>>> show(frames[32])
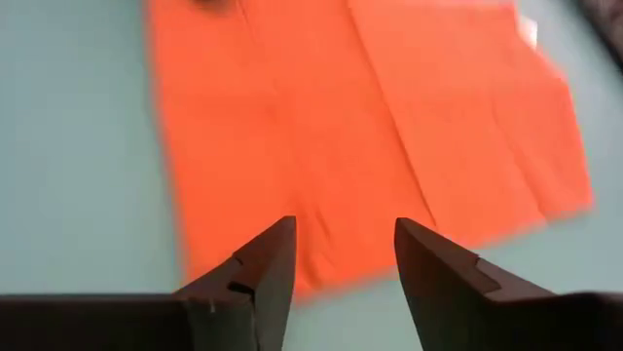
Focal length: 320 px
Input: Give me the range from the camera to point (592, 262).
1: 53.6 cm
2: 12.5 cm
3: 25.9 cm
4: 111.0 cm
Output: 3: 25.9 cm
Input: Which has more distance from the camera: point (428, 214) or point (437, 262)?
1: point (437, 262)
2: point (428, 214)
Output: 2: point (428, 214)
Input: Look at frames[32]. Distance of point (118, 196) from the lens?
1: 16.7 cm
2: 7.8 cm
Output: 1: 16.7 cm
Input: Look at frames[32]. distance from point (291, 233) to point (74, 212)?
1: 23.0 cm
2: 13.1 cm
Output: 2: 13.1 cm
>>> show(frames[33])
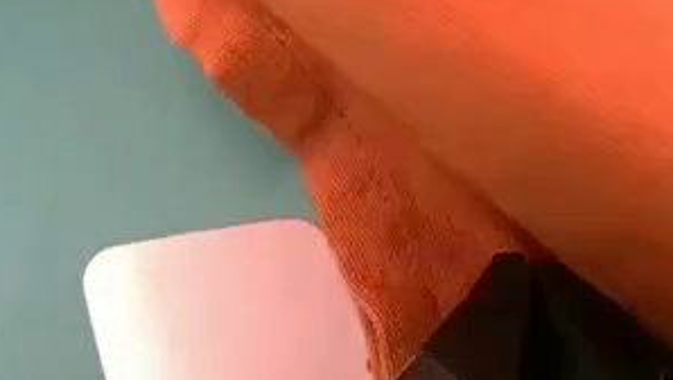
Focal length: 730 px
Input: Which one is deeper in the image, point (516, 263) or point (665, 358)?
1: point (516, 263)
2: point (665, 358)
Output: 1: point (516, 263)
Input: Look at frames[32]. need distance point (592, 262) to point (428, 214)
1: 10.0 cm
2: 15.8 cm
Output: 2: 15.8 cm
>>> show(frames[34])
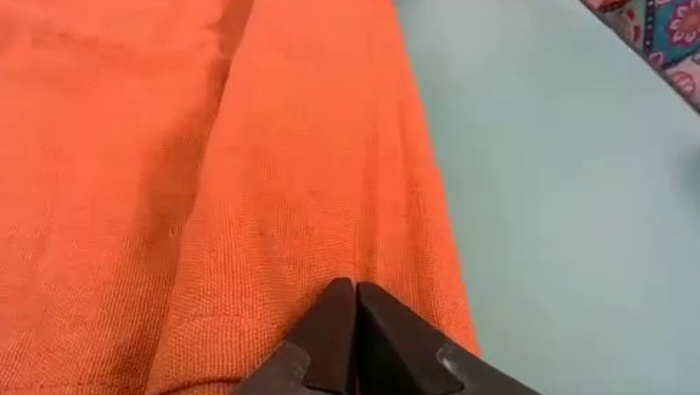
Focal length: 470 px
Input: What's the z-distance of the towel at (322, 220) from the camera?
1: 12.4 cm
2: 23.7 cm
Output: 1: 12.4 cm
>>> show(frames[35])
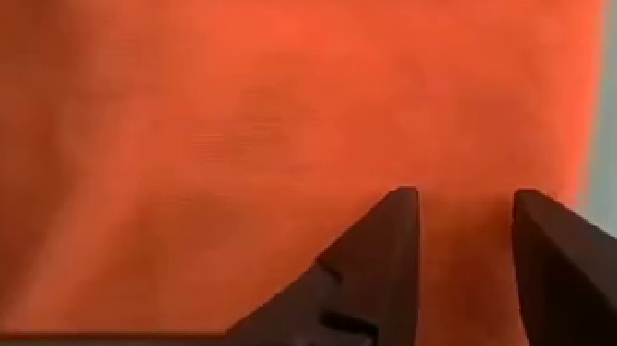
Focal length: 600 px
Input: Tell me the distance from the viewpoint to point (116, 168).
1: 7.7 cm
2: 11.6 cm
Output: 2: 11.6 cm
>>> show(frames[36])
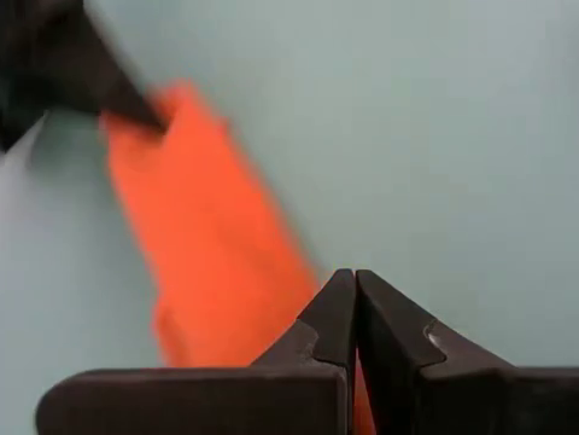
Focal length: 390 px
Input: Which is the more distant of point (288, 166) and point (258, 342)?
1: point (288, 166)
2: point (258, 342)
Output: 1: point (288, 166)
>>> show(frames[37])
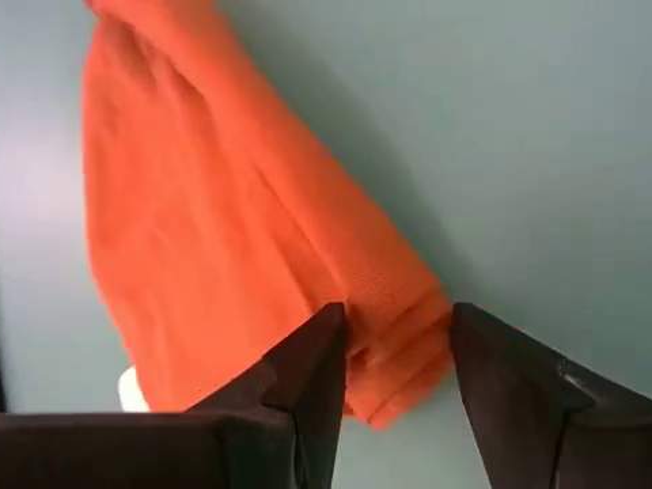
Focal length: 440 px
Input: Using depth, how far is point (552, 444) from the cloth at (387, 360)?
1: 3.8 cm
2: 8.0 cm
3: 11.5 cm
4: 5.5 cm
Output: 4: 5.5 cm
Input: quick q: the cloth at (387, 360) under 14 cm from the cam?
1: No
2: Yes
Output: 2: Yes
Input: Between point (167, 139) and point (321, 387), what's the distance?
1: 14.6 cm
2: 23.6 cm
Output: 1: 14.6 cm
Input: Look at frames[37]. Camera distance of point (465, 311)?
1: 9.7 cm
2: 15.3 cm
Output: 1: 9.7 cm
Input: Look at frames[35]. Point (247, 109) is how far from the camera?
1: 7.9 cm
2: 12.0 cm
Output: 2: 12.0 cm
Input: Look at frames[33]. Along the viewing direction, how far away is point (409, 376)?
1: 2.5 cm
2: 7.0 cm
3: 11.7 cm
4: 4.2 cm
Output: 2: 7.0 cm
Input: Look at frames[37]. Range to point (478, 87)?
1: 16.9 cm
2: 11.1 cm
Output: 2: 11.1 cm
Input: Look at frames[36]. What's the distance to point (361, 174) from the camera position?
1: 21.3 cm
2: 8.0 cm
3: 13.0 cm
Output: 1: 21.3 cm
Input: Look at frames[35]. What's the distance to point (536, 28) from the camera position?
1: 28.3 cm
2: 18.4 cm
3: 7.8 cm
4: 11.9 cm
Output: 4: 11.9 cm
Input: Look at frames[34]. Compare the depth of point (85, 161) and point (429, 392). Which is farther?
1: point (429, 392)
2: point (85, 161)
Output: 2: point (85, 161)
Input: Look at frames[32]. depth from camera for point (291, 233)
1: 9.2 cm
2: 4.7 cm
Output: 1: 9.2 cm
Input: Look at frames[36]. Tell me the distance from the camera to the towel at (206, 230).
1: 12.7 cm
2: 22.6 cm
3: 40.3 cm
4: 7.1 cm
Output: 2: 22.6 cm
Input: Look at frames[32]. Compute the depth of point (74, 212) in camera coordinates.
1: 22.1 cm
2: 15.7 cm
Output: 2: 15.7 cm
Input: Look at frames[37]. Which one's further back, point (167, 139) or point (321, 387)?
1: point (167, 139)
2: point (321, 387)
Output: 1: point (167, 139)
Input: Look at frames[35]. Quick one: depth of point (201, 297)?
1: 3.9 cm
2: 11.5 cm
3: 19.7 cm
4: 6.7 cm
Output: 2: 11.5 cm
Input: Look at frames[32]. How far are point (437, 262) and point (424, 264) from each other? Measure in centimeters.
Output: 0.7 cm.
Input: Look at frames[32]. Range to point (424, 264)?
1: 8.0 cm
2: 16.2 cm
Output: 1: 8.0 cm
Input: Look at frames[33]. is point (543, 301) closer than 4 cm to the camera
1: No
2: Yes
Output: 1: No
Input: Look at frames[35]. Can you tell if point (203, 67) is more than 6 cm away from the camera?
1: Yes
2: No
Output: 1: Yes
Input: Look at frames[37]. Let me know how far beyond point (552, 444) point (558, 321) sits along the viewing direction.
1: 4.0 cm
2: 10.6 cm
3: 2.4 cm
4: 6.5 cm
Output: 1: 4.0 cm
